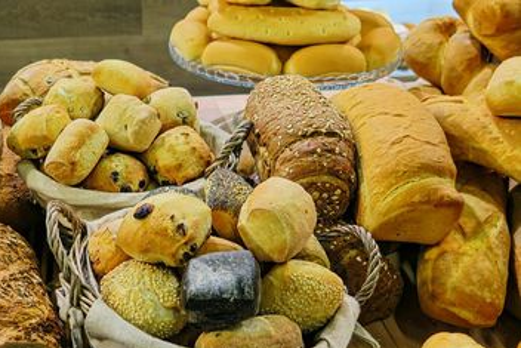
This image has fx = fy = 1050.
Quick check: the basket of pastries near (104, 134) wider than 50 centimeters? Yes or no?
No
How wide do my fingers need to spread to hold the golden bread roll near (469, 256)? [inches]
Approx. 3.6 inches
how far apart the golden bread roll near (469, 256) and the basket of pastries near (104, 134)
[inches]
Approx. 17.8 inches
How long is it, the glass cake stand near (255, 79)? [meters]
Approx. 0.316 meters
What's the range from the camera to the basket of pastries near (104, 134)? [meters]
Approx. 1.282 meters
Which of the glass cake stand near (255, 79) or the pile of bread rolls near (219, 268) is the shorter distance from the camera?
The pile of bread rolls
